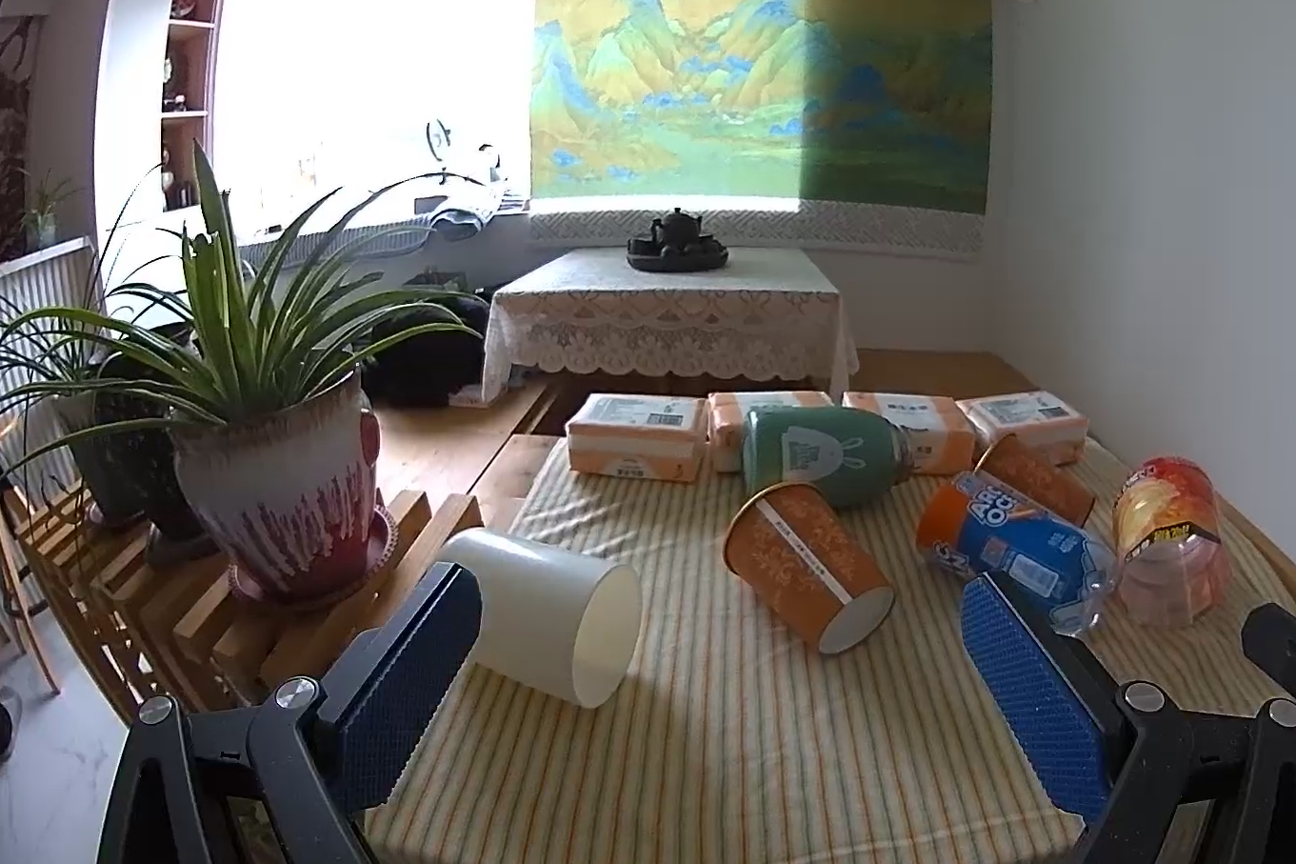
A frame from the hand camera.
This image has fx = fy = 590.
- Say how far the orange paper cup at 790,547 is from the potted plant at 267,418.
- 30.7 cm
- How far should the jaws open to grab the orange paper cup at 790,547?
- 5.8 cm or so.
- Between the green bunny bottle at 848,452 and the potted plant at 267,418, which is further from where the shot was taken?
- The green bunny bottle, I'd say.
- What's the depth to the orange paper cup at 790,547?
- About 30.4 cm.
